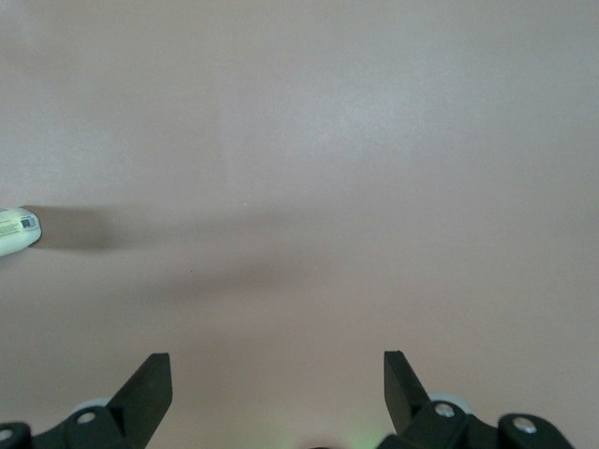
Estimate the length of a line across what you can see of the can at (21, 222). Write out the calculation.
Actual size ≈ 7.1 cm
Edges: (21, 208), (21, 250)
Size in pixels = 250 − 208 = 42 px
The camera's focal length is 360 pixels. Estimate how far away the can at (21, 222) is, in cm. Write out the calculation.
Depth = focal length × actual size ÷ size in pixels = 360 × 7.1 ÷ 42 = 60.9 cm
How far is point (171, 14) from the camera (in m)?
0.56
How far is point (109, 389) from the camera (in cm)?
68.4
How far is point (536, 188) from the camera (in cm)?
61.4
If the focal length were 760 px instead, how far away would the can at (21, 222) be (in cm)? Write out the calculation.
Depth = focal length × actual size ÷ size in pixels = 760 × 7.1 ÷ 42 = 128.5 cm
